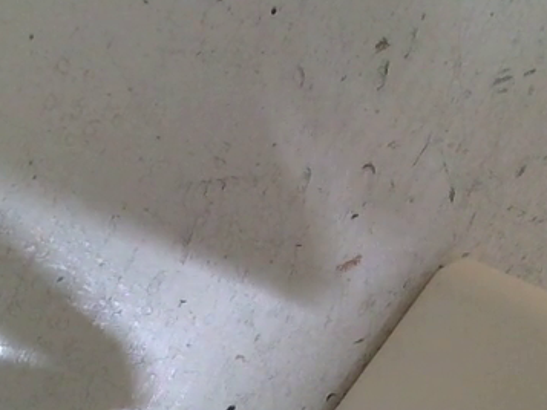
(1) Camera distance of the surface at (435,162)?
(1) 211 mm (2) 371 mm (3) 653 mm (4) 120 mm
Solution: (4)
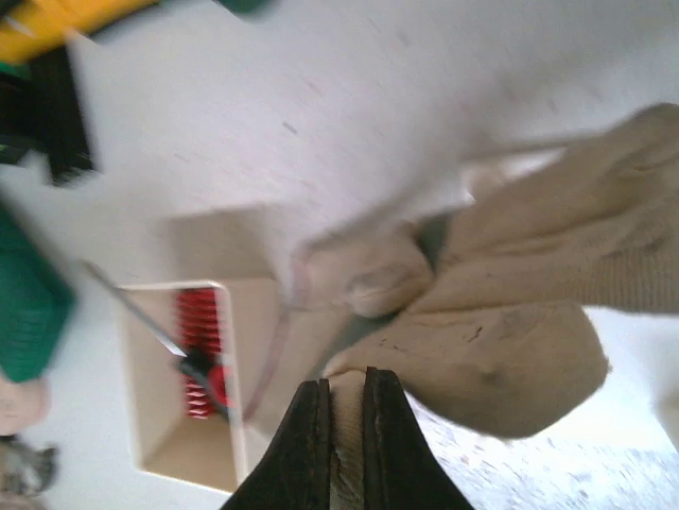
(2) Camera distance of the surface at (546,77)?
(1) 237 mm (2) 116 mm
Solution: (1)
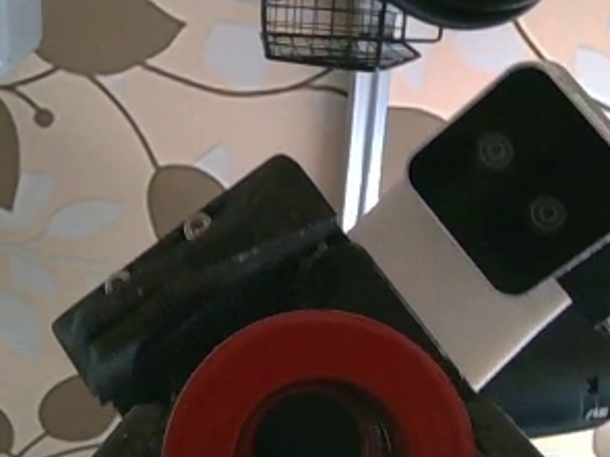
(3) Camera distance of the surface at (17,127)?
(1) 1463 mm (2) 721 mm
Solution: (2)
